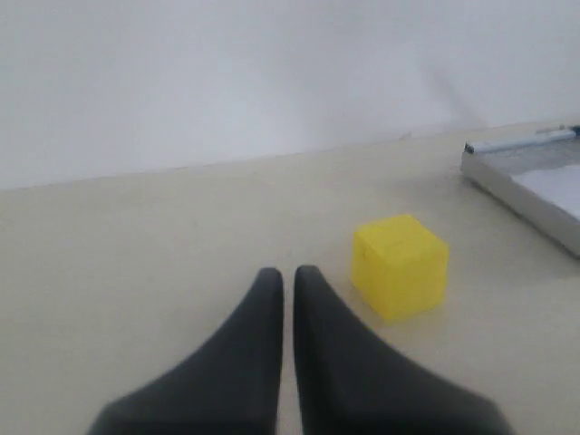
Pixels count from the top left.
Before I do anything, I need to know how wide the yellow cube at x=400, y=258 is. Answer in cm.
8.3 cm

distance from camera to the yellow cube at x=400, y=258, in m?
0.369 m

